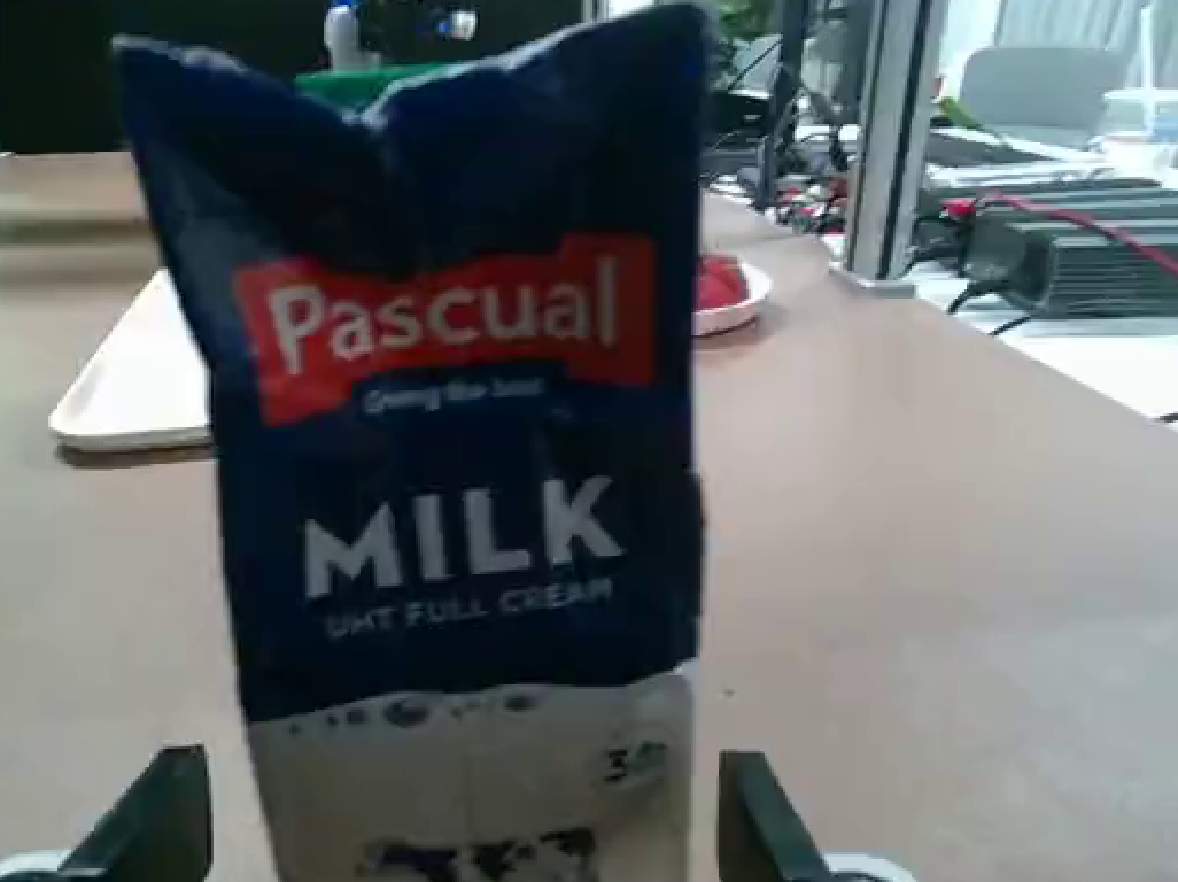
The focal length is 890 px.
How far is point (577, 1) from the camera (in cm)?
161.1
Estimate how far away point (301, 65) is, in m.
1.60
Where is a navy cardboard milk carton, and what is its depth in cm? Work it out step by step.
Pixel: (446, 472)
Opposite edges: (221, 527), (698, 498)
Size in the image = √((698 - 221)² + (527 - 498)²) = 478 px
Actual size ≈ 6.5 cm
Depth = focal length · actual size / size in the image = 890 · 6.5 / 478 = 12.1 cm
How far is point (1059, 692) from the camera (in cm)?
28.5
